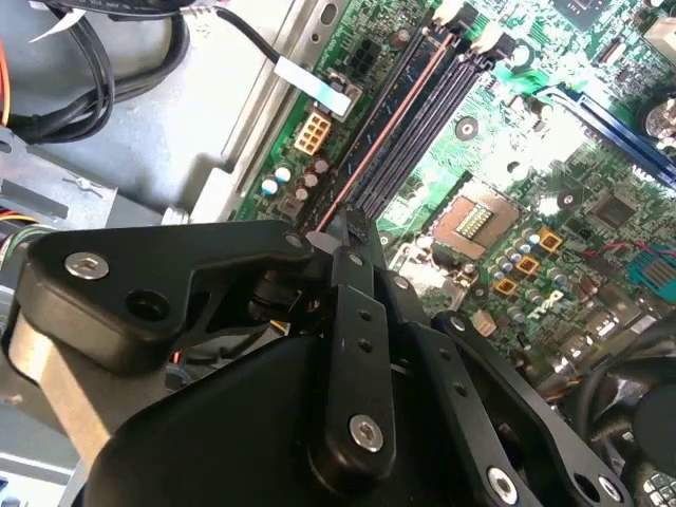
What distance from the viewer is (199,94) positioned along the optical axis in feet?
0.70

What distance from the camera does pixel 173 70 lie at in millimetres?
201

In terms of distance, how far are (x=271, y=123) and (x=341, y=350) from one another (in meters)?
0.17

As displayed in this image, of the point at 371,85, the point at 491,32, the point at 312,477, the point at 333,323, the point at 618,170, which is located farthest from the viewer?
the point at 618,170

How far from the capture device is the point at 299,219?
0.23m

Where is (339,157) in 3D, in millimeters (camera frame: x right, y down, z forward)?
(1, -47, 208)

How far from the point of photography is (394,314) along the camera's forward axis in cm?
11.0

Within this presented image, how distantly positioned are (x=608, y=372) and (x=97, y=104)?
0.970 feet

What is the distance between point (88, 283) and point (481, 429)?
71 millimetres

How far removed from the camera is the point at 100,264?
0.07m

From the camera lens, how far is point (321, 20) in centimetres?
19.3

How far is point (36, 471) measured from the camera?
0.376ft

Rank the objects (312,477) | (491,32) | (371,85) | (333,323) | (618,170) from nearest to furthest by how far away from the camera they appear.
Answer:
(312,477) < (333,323) < (491,32) < (371,85) < (618,170)

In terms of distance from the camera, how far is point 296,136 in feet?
0.68

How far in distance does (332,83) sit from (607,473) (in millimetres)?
169

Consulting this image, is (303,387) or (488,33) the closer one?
(303,387)

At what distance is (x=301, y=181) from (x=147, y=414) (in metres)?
0.17

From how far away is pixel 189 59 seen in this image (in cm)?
20.5

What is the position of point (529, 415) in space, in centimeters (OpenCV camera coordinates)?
(4.2, 3.6, 9.1)

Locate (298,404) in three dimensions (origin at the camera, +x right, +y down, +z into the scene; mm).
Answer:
(-7, 26, 71)

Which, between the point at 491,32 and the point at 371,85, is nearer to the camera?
the point at 491,32

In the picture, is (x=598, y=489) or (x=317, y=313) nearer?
(x=598, y=489)

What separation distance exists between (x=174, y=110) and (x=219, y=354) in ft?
0.55
